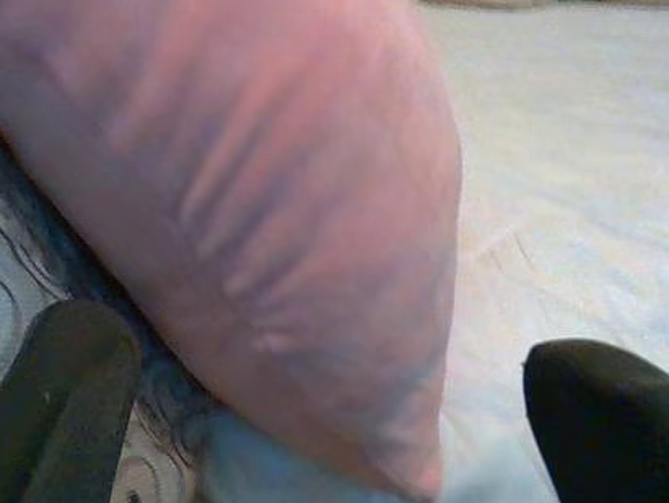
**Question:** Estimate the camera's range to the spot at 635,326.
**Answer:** Looks like 377 mm.

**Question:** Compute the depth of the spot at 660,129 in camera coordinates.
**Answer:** 662 mm, roughly.

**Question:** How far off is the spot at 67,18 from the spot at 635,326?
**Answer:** approx 328 mm

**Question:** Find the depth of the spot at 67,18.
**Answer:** 170 mm.

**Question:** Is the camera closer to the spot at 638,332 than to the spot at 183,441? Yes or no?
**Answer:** No.

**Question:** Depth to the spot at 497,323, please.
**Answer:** Its depth is about 368 mm.

